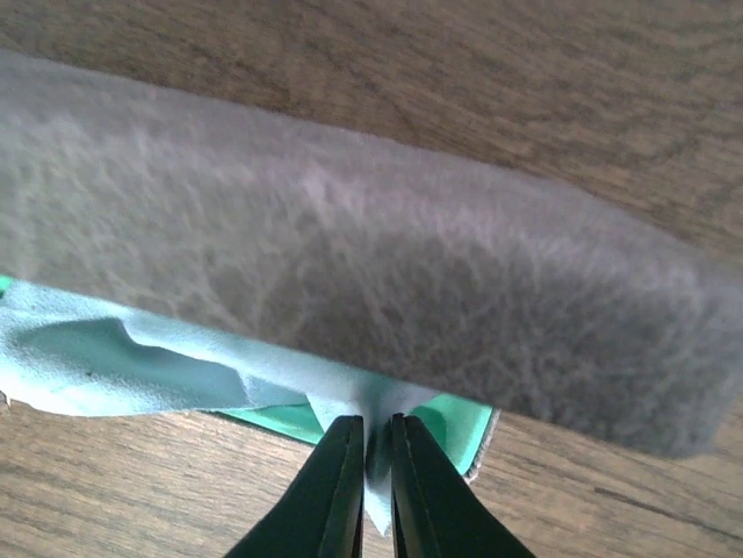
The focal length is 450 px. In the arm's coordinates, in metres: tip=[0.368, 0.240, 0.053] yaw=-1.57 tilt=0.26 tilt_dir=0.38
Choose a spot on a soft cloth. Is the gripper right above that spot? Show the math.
Soft cloth: at (81, 355)
Spot straight below the gripper: (376, 442)
Error right in the picture ~ -0.082 m
Error up in the picture ~ 0.009 m
Picture right, in the arm's axes = (cos(yaw), sin(yaw)) = (cos(-1.57), sin(-1.57)) = (0.001, -1.000)
Picture up, in the arm's axes = (-sin(yaw), cos(yaw)) = (1.000, 0.001)
Move = error right * picture right + error up * picture up = -0.082 * (0.001, -1.000) + 0.009 * (1.000, 0.001) = (0.009, 0.082) m
New position = tip + move = (0.368, 0.240) + (0.009, 0.082) = (0.377, 0.322) m
Length of the move = sqrt(0.009**2 + 0.082**2) = 0.082 m
Lined up (within 0.02 m)? 0.082 >= 0.02, so no
